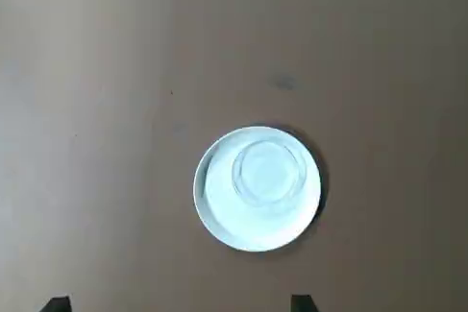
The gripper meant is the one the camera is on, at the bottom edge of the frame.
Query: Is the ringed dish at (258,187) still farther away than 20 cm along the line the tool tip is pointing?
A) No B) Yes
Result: B
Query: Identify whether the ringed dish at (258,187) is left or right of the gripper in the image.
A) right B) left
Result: A
